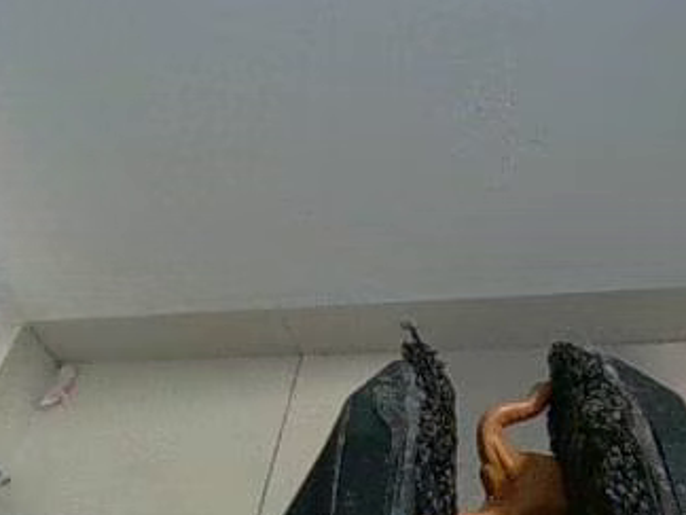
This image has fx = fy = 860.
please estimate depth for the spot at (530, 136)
Roughly 822 mm.
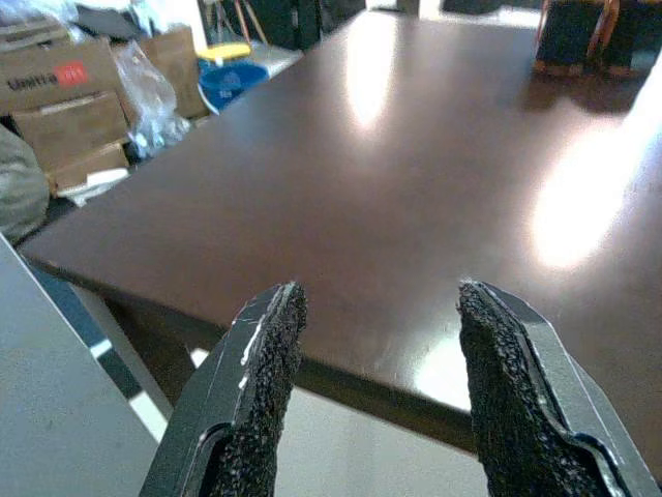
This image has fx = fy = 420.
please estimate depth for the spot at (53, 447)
Roughly 331 mm.
